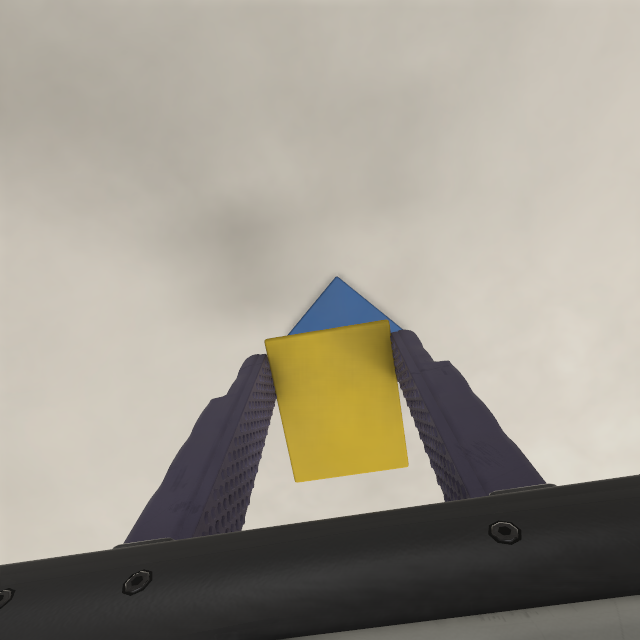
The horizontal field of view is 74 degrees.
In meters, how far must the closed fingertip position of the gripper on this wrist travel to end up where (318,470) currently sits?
0.057

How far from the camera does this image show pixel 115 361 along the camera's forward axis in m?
0.330

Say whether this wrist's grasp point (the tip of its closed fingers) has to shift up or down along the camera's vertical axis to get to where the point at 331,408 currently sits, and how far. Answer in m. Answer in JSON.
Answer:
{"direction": "down", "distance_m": 0.022}

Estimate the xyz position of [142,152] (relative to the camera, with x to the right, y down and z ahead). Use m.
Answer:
(-0.121, -0.114, 0.289)

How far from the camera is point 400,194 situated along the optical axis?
0.961 ft

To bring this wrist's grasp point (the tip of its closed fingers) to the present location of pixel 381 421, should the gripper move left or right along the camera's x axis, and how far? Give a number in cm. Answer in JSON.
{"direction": "right", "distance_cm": 2.5}

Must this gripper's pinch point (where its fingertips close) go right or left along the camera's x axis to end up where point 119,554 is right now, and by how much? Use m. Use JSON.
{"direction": "left", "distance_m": 0.041}

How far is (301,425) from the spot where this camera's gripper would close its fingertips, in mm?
35

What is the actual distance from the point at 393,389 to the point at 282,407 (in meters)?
0.055

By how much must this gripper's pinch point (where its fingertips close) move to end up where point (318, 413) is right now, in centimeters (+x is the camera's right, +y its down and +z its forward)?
(-0.7, 2.4, 0.4)

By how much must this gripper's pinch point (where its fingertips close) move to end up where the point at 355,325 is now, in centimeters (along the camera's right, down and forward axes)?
(1.1, -2.0, -0.8)

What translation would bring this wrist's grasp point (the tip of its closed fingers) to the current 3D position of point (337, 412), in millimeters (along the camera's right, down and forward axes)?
(3, 24, 3)

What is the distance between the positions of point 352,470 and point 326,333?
2.95 inches

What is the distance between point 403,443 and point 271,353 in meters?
0.081

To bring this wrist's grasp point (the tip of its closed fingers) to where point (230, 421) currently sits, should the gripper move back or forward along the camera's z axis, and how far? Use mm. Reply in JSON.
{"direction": "back", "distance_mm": 65}

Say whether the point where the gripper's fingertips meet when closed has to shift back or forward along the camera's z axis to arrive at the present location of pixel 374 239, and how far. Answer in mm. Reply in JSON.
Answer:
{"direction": "forward", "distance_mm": 95}

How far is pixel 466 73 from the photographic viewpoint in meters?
0.272

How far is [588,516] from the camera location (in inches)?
2.55

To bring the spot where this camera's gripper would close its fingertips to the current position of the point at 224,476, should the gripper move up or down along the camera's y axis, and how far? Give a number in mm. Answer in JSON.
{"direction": "down", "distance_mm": 21}

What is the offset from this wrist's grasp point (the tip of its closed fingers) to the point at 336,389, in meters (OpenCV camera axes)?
(0.002, 0.012, 0.000)
